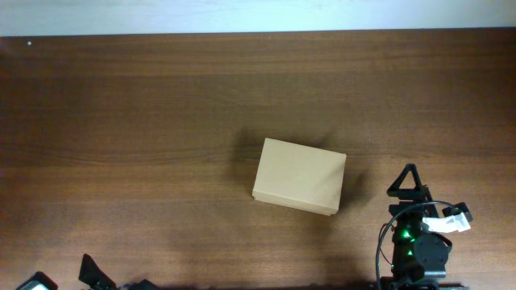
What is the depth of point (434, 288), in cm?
64.7
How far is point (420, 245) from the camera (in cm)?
59.7
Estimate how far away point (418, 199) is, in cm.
67.7
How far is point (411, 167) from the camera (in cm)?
72.5
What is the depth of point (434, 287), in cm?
64.7
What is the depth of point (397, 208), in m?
0.696
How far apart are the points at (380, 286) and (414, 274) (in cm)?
11.8
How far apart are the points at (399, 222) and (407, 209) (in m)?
0.039
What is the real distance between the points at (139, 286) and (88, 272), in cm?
13.8
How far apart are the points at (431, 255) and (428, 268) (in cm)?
2.2
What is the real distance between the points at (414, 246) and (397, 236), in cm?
10.2
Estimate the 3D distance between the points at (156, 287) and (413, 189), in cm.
52.0
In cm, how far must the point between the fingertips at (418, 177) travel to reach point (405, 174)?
5.8
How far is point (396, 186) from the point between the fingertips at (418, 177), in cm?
8.4
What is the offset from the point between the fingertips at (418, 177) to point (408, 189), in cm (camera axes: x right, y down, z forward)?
-4.8, 1.7, -6.9
